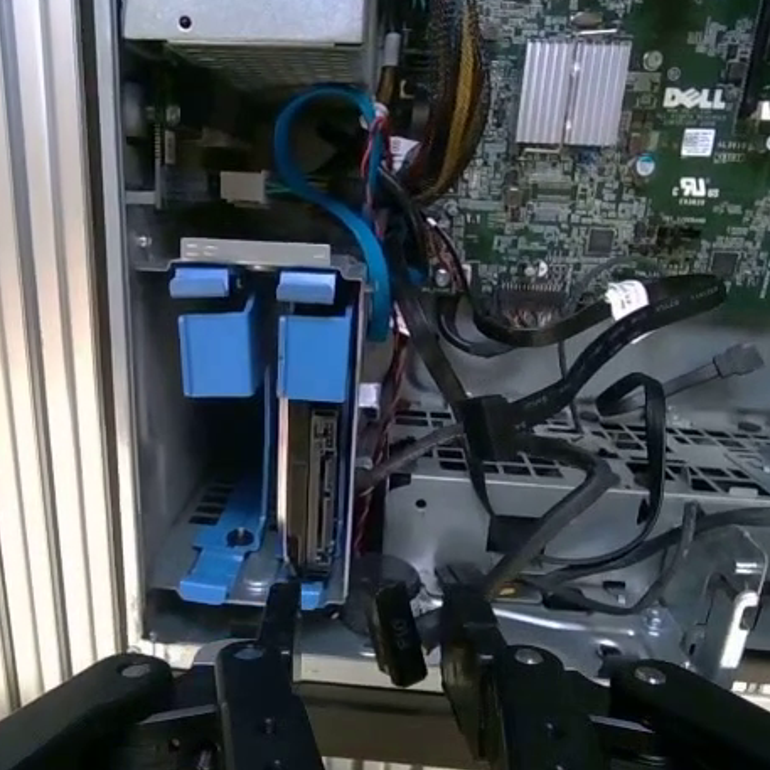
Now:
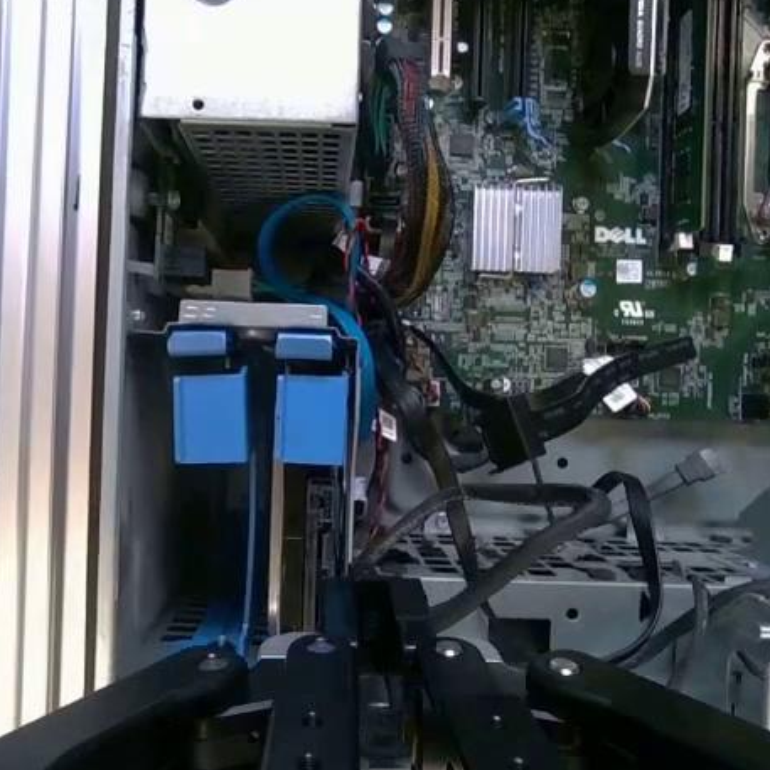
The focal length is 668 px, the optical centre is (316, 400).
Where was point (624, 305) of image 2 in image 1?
[685, 183]
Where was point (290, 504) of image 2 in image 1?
[294, 433]
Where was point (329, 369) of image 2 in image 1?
[332, 311]
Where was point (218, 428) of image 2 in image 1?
[223, 364]
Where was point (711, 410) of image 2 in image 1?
[765, 299]
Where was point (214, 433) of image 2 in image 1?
[220, 369]
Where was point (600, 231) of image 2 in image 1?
[672, 94]
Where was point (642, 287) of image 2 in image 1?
[710, 161]
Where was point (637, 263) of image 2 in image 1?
[709, 133]
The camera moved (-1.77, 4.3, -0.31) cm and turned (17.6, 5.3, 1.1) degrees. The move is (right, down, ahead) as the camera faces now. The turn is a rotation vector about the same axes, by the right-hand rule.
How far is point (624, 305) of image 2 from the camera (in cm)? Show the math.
Match in image 1: (685, 183)
Lens distortion: small
Without the rotation = (685, 183) rotated by (-17.6, -5.3, -1.1) degrees = (590, 394)
Disparity in y = 394 − 305 = 89 px
Pixels from centre = 394 − 400 = -6 px
Depth = (focal length × move down − pixels from centre × move ahead) / disparity = (668 × 4.3 − (-6) × (-0.31)) / 89 = (2872.4 − 1.86) / 89 = 2870.54 / 89 = 32.3 cm
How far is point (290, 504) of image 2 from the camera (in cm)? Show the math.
Match in image 1: (294, 433)
Lens distortion: small
Without the rotation = (294, 433) rotated by (-17.6, -5.3, -1.1) degrees = (231, 651)
Disparity in y = 651 − 504 = 147 px
Pixels from centre = 651 − 400 = 251 px
Depth = (focal length × move down − pixels from centre × move ahead) / disparity = (668 × 4.3 − 251 × (-0.31)) / 147 = (2872.4 − (-77.81)) / 147 = 2950.21 / 147 = 20.1 cm
